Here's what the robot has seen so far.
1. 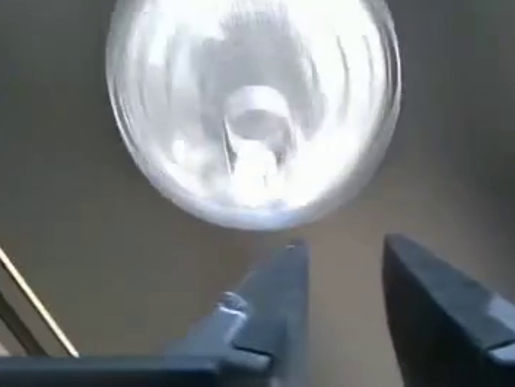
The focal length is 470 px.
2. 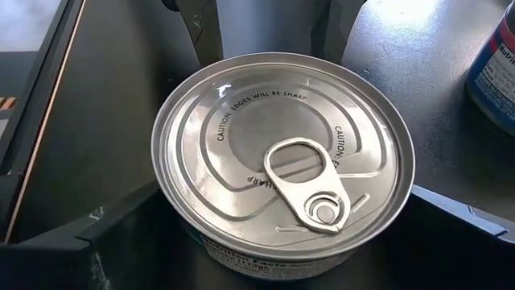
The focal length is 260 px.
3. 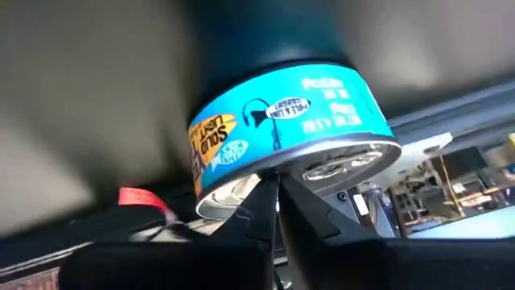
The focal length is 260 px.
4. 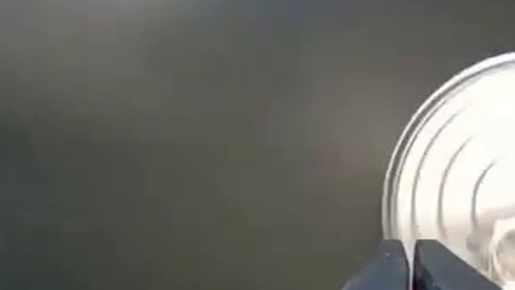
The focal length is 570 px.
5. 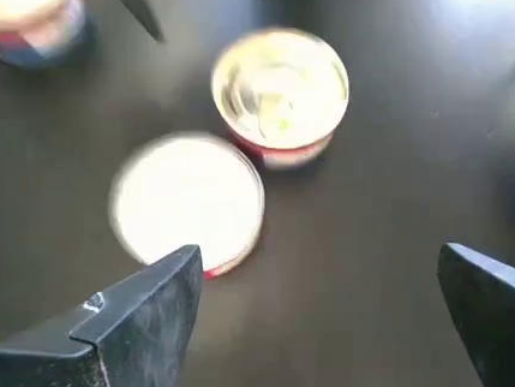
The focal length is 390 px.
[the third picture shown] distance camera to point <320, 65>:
9 centimetres
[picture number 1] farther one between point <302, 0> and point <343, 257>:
Point <343, 257>
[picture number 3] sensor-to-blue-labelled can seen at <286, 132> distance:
9 centimetres
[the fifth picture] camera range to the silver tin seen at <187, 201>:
24 centimetres
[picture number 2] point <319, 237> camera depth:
7 centimetres
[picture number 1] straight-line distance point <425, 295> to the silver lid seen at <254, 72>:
12 centimetres
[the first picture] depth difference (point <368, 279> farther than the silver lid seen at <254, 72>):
3 centimetres
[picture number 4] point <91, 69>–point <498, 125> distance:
19 centimetres
